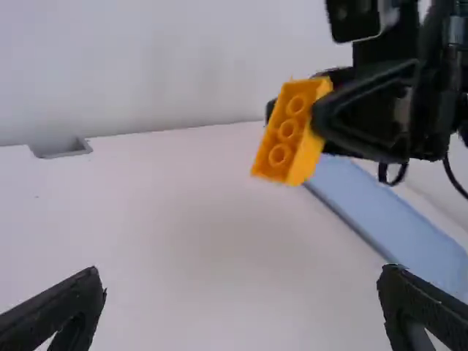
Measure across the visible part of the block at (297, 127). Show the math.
Real size ≈ 6.5 cm
Edge pixels: (278, 182), (316, 78)
Size in the image = √((316 − 278)² + (182 − 78)²) = 111 px
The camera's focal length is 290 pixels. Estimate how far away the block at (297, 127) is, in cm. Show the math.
Depth = focal length × real size ÷ size in the image = 290 × 6.5 ÷ 111 = 17.0 cm
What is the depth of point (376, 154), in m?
0.181
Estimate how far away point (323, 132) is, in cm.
16.0
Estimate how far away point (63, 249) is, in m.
0.267
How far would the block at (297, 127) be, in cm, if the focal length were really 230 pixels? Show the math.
Depth = focal length × real size ÷ size in the image = 230 × 6.5 ÷ 111 = 13.5 cm
